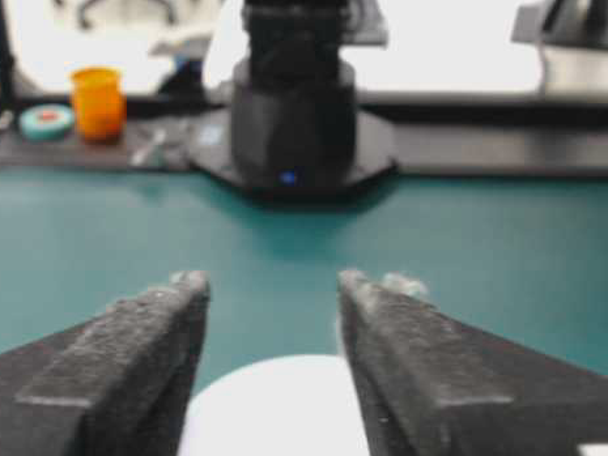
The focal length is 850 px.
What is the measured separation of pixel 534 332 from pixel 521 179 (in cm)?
26.8

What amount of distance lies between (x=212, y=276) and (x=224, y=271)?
0.012 meters

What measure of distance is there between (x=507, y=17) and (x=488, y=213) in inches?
27.21

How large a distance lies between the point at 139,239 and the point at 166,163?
13.8cm

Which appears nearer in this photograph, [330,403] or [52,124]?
[330,403]

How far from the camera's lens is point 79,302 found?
65.4 centimetres

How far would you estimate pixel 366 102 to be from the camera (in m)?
1.004

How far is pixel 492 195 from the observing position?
0.827m

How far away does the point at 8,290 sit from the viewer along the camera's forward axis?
665 mm

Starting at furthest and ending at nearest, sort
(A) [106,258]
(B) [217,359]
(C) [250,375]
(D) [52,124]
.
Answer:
(D) [52,124], (A) [106,258], (B) [217,359], (C) [250,375]

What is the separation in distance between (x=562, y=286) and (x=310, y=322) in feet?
0.691

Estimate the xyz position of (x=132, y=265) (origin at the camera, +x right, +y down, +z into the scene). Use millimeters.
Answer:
(-142, 31, 702)

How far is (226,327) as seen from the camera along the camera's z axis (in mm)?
627

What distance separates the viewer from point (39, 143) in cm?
92.0

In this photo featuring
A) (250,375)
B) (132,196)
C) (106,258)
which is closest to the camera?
(250,375)

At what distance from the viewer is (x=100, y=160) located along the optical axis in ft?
2.892

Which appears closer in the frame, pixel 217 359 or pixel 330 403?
pixel 330 403

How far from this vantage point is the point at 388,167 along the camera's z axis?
0.833 metres

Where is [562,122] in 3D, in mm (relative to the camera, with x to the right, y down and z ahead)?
(301, -123, 1000)

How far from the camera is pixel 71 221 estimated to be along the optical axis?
0.768 metres

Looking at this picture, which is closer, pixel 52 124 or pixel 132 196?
pixel 132 196

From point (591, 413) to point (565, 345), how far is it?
55.9cm

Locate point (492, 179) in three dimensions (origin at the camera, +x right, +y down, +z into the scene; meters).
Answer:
(0.189, -0.048, 0.860)
